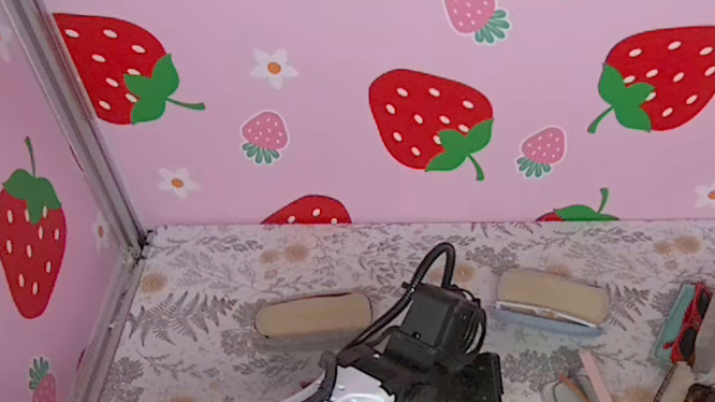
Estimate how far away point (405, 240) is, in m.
1.236
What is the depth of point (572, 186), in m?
1.204
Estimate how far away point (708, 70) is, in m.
1.062
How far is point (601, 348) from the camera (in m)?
1.098
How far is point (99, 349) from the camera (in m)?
1.155
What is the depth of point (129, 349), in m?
1.103
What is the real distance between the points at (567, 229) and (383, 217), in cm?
29.4
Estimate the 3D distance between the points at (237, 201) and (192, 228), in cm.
9.1
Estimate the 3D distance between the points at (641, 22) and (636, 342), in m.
0.427
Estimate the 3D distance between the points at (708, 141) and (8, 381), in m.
1.003
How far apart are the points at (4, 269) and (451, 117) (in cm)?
60.8
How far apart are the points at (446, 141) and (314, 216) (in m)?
0.252
